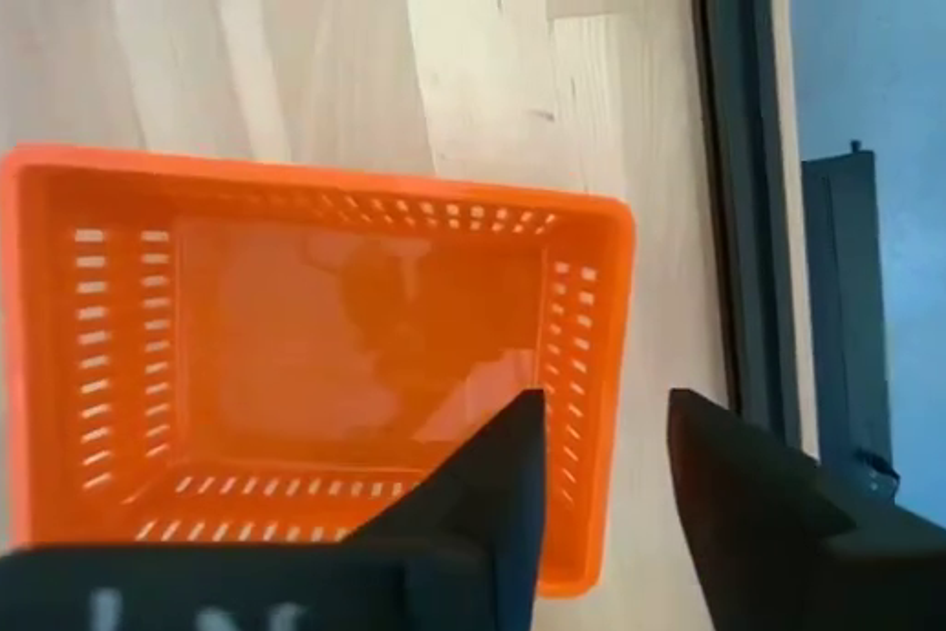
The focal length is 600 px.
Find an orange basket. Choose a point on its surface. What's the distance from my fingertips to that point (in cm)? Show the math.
Where the fingertips would meet: at (599, 431), depth ~ 10.9 cm
Orange basket: at (306, 366), depth ~ 20.4 cm
Ahead = object depth - fingertip depth = 20.4 - 10.9 = 9.5 cm
Right of the fingertips ~ -9.1 cm
Down from the fingertips ~ -0.6 cm
Distance = sqrt(ahead**2 + right**2 + down**2) = sqrt(9.5**2 + (-9.1)**2 + (-0.6)**2) = 13.2 cm
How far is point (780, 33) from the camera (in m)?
0.20
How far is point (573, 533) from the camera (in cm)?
17.2
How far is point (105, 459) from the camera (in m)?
0.16
